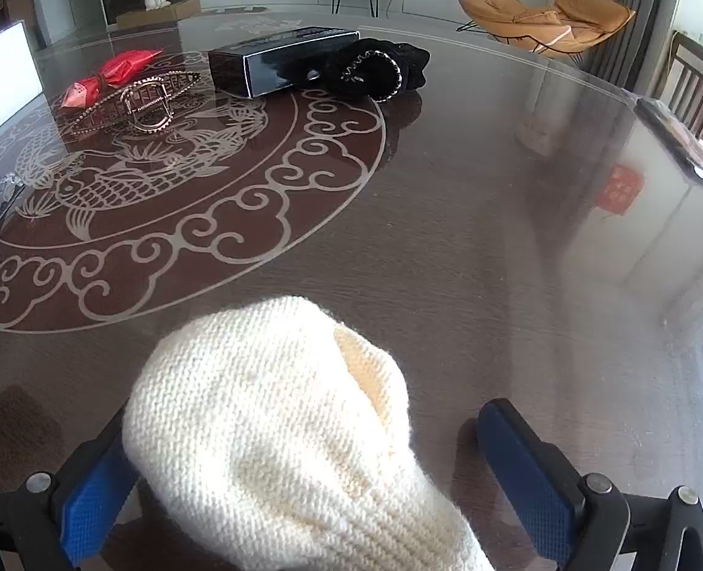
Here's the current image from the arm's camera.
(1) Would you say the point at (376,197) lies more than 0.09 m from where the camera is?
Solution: yes
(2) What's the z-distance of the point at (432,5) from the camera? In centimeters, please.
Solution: 204.0
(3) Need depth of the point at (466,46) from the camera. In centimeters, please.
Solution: 37.6
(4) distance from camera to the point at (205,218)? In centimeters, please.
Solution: 16.4
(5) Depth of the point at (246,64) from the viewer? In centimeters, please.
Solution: 20.6
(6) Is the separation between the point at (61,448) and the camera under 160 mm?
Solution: yes
